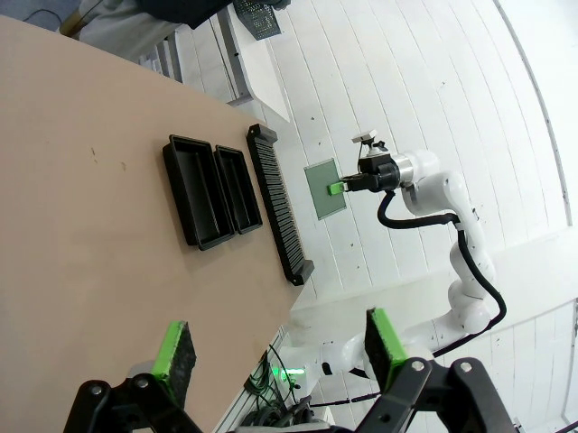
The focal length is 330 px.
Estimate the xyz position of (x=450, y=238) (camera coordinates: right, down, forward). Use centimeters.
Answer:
(101.3, 11.0, 187.2)

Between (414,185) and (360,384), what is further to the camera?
(360,384)

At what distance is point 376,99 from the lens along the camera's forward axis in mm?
1965

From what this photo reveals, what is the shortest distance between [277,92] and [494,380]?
2349mm

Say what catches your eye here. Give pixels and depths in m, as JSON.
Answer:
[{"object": "trays", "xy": [212, 189], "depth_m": 0.604}, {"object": "held BCB", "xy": [325, 189], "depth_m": 0.696}]

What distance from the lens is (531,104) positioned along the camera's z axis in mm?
1631

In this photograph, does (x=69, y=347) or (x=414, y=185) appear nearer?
(x=69, y=347)

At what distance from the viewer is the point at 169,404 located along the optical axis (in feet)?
0.279

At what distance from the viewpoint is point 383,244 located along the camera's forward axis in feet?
6.518

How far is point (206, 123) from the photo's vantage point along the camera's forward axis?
67.6 cm

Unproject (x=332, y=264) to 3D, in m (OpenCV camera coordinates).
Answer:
(0.288, 0.282, 2.084)

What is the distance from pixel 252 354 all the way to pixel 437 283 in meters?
1.650

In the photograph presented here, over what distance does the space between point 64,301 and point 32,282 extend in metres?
0.040

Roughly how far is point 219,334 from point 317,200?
34.2cm

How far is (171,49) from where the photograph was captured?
2.418 m

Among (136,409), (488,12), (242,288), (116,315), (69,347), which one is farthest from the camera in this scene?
(488,12)

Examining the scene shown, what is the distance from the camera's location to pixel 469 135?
1.819 metres

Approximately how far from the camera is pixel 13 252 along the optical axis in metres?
0.216
